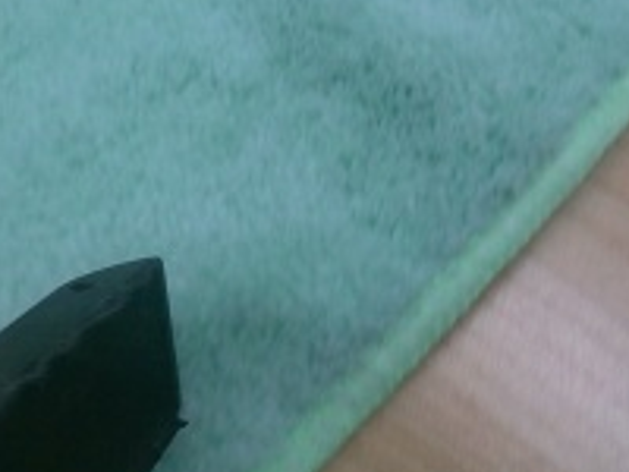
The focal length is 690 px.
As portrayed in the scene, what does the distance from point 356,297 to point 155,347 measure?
0.039m

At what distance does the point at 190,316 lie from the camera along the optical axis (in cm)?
11.8

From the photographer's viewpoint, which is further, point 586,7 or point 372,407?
point 586,7

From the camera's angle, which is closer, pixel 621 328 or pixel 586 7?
pixel 621 328

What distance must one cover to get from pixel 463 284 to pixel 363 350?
0.78 inches

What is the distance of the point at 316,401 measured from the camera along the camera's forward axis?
0.355ft

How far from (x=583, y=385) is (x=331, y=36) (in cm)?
8.1

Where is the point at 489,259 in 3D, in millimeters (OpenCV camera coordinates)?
(29, 4, 112)

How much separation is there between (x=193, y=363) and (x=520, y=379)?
0.052 meters

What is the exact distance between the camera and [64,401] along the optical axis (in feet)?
0.227

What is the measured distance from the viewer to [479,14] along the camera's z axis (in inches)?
5.20

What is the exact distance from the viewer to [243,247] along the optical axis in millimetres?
121

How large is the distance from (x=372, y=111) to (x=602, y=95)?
0.043 metres

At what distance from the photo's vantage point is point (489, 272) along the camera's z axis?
11.1cm

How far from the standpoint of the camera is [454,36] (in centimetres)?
13.1

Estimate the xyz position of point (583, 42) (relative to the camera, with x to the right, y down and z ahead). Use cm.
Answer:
(5.2, -3.8, 12.5)

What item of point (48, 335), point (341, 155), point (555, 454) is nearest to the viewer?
point (48, 335)

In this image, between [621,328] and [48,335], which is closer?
[48,335]

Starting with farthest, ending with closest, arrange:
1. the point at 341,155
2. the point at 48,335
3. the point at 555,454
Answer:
1. the point at 341,155
2. the point at 555,454
3. the point at 48,335

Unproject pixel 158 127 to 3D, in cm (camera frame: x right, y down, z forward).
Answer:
(-2.8, -2.0, 13.4)

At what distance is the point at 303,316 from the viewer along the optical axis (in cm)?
11.4

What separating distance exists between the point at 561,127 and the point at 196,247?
0.068m

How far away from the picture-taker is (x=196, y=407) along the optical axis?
0.366 ft
